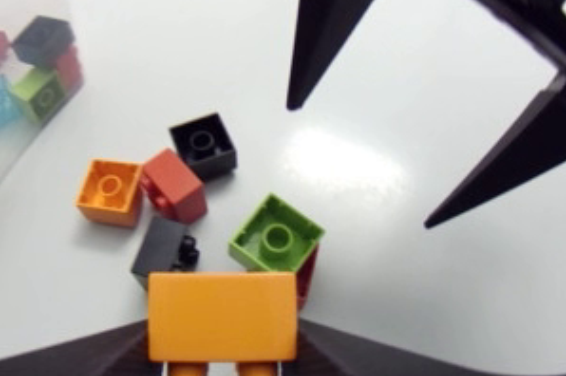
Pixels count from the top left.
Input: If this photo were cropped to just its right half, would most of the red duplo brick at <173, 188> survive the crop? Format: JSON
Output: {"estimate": "no"}
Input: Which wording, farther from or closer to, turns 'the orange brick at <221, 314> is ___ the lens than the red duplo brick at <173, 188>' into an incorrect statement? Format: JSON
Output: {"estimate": "farther from"}
